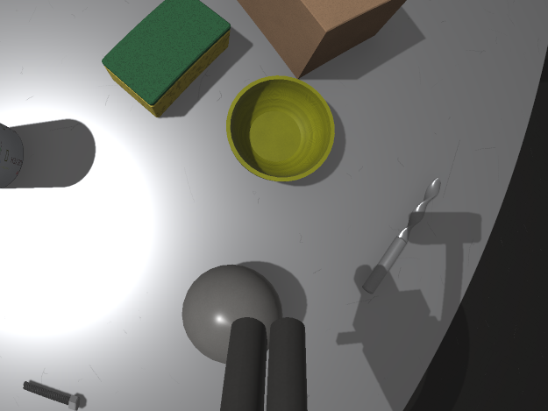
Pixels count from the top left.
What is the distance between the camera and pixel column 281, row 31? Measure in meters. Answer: 0.277 m
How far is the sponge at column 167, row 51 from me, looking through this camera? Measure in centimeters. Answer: 25.7 cm
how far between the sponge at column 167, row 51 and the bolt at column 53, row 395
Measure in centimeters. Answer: 29.1 cm
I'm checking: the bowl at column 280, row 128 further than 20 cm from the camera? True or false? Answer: true
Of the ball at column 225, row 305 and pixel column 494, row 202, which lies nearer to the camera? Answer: the ball at column 225, row 305
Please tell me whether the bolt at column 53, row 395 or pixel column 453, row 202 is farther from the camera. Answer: pixel column 453, row 202
